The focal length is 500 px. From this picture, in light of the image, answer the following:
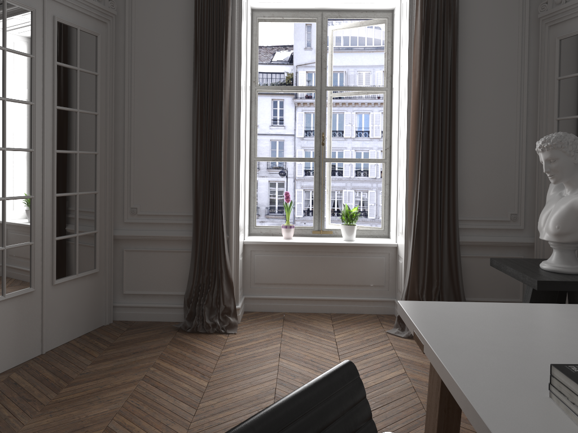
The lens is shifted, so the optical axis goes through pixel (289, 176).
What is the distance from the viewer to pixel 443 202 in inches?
169

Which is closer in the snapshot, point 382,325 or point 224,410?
point 224,410

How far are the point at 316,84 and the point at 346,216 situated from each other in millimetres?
1381

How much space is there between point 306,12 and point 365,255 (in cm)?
252

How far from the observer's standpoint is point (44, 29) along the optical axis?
3.64 m

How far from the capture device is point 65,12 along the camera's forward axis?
12.6ft

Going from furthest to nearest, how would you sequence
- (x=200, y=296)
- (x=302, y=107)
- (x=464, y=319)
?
(x=302, y=107)
(x=200, y=296)
(x=464, y=319)

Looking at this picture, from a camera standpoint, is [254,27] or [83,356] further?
[254,27]

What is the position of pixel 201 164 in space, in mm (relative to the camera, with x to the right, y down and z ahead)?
(-769, -98, 4401)

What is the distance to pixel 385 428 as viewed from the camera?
2.70m

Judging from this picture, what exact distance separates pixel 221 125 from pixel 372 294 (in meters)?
2.16

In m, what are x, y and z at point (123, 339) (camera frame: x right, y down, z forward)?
(-1.33, 1.32, 4.02)

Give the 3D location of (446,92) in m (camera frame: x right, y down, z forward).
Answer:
(1.35, -0.72, 4.28)

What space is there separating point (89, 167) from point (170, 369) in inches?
70.2

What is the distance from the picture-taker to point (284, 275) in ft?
15.9

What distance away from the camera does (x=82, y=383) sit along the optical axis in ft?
10.5

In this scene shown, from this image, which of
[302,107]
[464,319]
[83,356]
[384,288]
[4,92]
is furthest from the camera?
[302,107]

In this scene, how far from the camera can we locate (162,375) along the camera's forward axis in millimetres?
3350

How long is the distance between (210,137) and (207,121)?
0.48 feet

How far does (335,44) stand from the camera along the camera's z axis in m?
7.96

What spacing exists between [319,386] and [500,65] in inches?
158

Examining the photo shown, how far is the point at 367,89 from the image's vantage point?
16.7 ft

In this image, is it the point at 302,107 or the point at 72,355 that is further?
the point at 302,107
